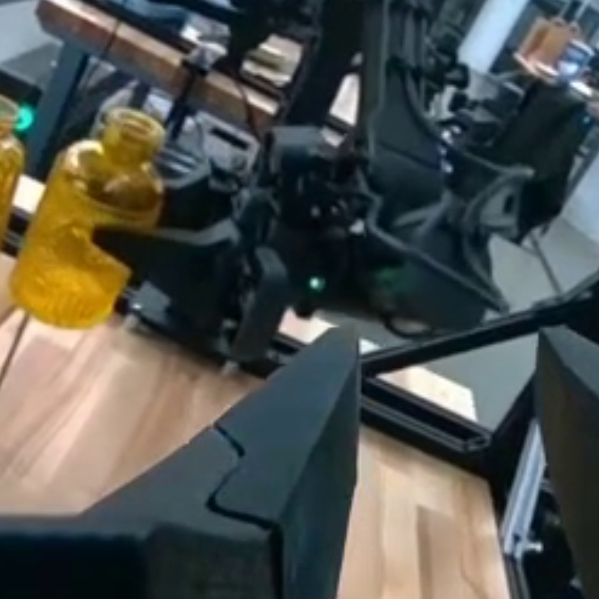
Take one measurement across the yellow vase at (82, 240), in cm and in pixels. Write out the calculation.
True size ~ 13.1 cm
Opposite edges: (42, 321), (145, 115)
Apparent size = sqrt((145 - 42)**2 + (321 - 115)**2) = 230 px
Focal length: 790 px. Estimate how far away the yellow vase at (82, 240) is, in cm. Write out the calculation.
Distance = focal length * true size / apparent size = 790 * 13.1 / 230 = 45.0 cm
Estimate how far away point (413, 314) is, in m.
0.468
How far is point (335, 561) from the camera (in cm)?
8.5
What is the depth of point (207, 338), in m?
0.795
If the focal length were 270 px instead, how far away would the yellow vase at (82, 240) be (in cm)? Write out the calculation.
Distance = focal length * true size / apparent size = 270 * 13.1 / 230 = 15.4 cm
